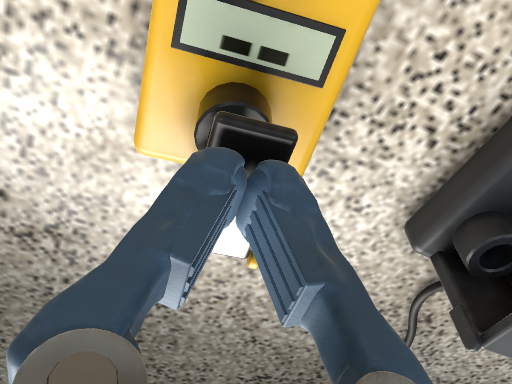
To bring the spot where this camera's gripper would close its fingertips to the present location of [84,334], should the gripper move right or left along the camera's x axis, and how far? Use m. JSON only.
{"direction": "left", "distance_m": 0.022}

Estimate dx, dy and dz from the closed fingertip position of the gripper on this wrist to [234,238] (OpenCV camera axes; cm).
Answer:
(-0.3, 1.8, 2.1)

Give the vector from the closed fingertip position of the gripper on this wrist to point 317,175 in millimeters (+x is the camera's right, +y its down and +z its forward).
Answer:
(37, -6, 107)

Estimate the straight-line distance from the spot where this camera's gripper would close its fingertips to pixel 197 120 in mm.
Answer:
50

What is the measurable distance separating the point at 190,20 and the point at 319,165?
10.3 centimetres

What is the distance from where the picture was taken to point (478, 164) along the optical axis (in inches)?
8.39

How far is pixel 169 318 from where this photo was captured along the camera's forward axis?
11.95 inches

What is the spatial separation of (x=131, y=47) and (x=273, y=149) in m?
0.101

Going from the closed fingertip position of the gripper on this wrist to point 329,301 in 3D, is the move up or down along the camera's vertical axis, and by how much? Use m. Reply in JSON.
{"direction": "down", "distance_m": 0.025}

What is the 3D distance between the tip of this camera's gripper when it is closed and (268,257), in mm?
27

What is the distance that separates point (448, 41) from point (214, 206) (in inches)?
5.72

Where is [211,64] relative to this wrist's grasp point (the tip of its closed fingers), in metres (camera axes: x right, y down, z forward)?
(-0.013, -0.047, 0.043)

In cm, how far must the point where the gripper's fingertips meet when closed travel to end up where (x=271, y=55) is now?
6.4

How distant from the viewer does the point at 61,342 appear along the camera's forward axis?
63mm

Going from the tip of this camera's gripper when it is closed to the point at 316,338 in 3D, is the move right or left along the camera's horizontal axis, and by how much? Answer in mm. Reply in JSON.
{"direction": "right", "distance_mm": 17}

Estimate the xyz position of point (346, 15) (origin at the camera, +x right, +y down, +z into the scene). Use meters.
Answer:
(0.033, -0.064, 0.156)

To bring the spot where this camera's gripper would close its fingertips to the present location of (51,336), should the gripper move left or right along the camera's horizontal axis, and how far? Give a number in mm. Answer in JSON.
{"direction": "left", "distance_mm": 27}

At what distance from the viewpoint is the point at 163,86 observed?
0.171m

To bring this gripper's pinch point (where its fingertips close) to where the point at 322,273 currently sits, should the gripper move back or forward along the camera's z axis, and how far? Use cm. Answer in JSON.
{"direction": "back", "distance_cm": 3.1}

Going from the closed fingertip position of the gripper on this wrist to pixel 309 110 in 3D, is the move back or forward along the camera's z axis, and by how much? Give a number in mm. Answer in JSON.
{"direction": "forward", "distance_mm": 56}
